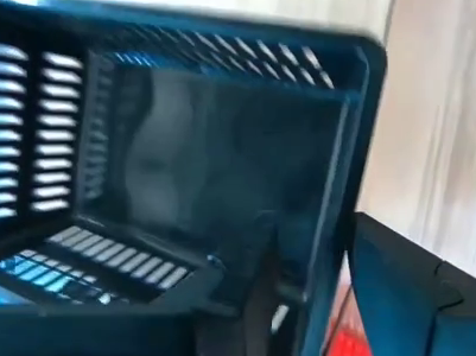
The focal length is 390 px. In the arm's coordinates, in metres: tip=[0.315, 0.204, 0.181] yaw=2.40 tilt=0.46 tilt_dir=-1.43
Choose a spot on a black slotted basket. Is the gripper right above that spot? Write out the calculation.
Black slotted basket: pixel (198, 150)
Spot straight below the gripper: (319, 230)
Offset right in the picture ≈ -0.073 m
Offset up in the picture ≈ 0.022 m
Picture right, in the arm's axes = (cos(yaw), sin(yaw)) = (cos(2.40), sin(2.40)) = (-0.737, 0.675)
Picture up, in the arm's axes = (-sin(yaw), cos(yaw)) = (-0.675, -0.737)
Move = offset right * picture right + offset up * picture up = -0.073 * (-0.737, 0.675) + 0.022 * (-0.675, -0.737) = (0.039, -0.065) m
Target = tip + move = (0.315, 0.204) + (0.039, -0.065) = (0.354, 0.139) m
Distance to move = sqrt(0.039^2 + (-0.065)^2) = 0.076 m
Lined up (within 0.02 m)? 0.076 >= 0.02, so no
